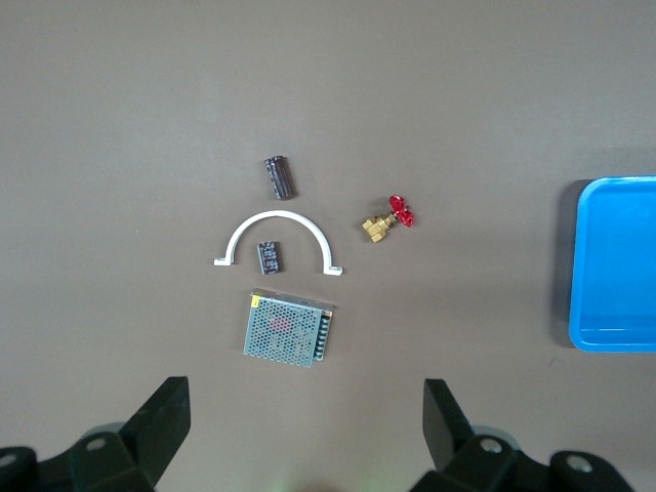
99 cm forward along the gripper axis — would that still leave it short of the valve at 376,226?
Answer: No.
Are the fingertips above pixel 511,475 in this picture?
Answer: Yes.
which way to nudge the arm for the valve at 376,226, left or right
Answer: Right.
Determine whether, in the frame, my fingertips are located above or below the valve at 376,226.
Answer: Below.
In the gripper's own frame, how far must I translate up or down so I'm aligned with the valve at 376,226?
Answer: Up by 6.0 cm.
